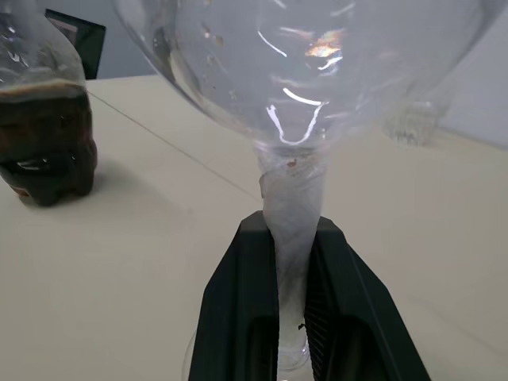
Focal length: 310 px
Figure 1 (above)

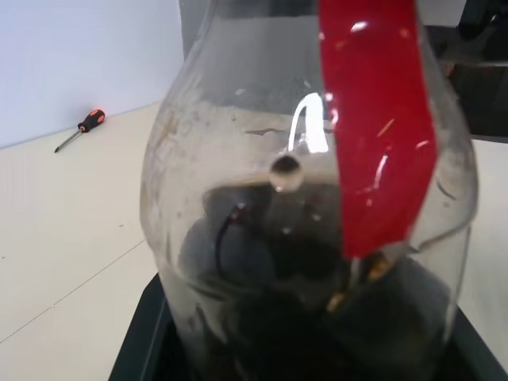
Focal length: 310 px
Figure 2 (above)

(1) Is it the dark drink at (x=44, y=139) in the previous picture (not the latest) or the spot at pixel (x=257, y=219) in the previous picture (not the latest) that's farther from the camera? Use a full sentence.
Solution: I think the dark drink at (x=44, y=139) in the previous picture (not the latest).
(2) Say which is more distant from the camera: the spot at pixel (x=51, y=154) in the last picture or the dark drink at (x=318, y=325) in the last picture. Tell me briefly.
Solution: the spot at pixel (x=51, y=154) in the last picture
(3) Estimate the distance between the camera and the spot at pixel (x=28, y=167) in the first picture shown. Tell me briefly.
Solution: About 0.205 m.
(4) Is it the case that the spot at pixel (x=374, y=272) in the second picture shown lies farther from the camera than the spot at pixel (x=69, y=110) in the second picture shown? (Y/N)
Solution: N
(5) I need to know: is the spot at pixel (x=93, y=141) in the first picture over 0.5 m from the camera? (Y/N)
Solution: N
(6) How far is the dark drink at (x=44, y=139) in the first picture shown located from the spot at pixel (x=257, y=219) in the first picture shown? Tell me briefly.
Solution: Best guess: 0.189 m.
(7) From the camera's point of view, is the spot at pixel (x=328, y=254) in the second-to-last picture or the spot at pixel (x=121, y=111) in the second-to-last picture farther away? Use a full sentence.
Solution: The spot at pixel (x=121, y=111) in the second-to-last picture is further away.
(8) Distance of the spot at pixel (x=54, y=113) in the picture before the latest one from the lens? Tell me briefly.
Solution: Around 0.197 m.
